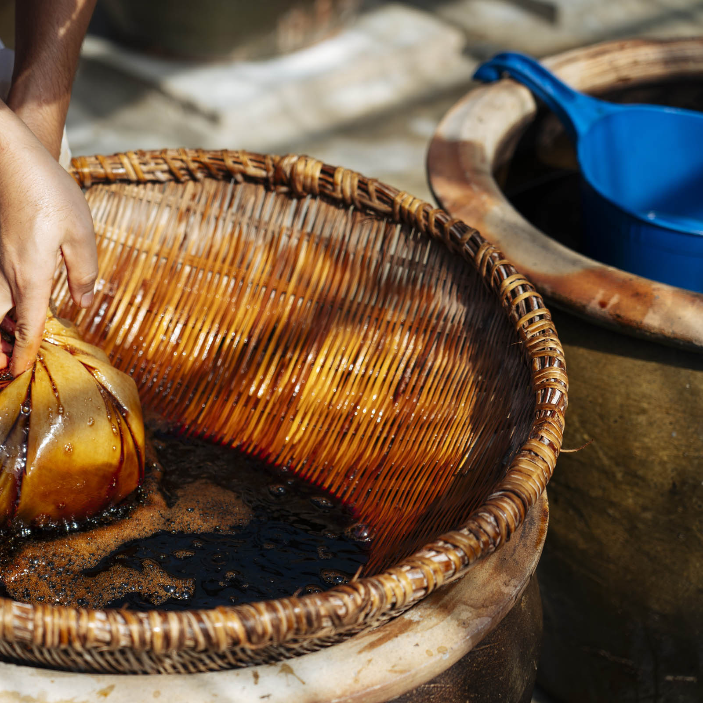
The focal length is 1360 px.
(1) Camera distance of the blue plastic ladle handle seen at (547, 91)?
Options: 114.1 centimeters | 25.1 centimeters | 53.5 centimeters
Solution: 114.1 centimeters
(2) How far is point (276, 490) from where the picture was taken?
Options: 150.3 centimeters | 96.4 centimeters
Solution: 96.4 centimeters
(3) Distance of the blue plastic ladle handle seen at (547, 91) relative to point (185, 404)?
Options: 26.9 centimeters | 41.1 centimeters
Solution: 41.1 centimeters
